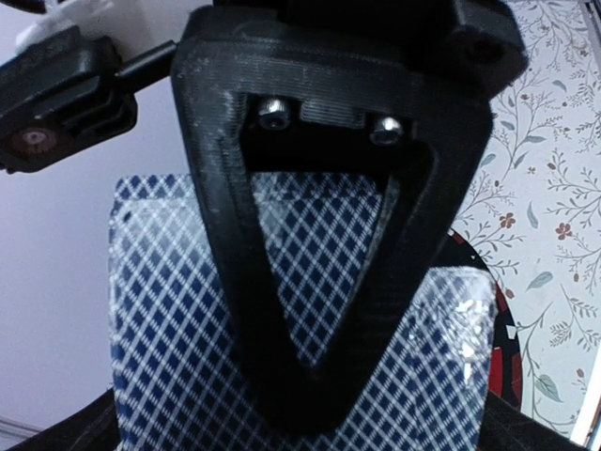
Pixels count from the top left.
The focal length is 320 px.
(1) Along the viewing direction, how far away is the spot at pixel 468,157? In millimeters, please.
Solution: Maybe 56 mm.
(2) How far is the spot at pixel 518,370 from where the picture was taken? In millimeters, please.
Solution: It's 211 mm away.
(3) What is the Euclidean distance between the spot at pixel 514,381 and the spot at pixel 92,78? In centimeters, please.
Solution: 32.8 cm or so.
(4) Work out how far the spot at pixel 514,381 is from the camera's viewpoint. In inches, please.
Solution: The spot at pixel 514,381 sits about 8.2 in away.
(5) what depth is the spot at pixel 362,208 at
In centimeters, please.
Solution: Estimated at 6.9 cm.
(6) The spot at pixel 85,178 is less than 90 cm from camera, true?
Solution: Yes.
